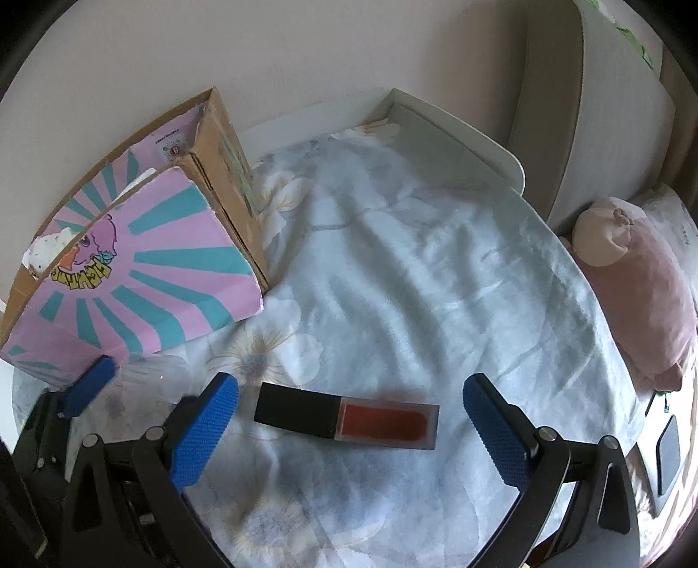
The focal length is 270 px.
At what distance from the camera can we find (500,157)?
0.159 m

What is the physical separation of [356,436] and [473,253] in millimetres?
121

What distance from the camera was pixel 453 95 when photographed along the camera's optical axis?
0.804 feet

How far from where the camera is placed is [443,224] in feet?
0.541

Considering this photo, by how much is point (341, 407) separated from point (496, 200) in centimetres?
17.0

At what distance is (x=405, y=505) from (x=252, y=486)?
72 millimetres

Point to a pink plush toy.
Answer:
(633, 280)

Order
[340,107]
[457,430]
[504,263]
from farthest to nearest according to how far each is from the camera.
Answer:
1. [340,107]
2. [504,263]
3. [457,430]

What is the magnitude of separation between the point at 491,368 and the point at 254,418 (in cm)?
11.8

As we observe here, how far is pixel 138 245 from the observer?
0.089 meters

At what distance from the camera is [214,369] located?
0.135m

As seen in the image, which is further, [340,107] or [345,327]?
[340,107]

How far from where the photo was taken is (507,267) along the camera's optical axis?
142 millimetres

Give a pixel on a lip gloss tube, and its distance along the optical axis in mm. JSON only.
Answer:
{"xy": [347, 422], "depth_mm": 109}

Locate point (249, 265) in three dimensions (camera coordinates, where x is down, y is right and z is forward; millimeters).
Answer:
(-13, -49, 128)

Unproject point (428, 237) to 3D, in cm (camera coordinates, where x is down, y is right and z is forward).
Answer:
(-3.5, 5.1, 16.1)

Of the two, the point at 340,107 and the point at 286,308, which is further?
the point at 340,107

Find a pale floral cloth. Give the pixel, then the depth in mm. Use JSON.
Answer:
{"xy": [415, 262], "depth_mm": 152}

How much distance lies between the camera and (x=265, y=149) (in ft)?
0.804

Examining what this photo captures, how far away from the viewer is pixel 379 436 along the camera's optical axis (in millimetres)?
104
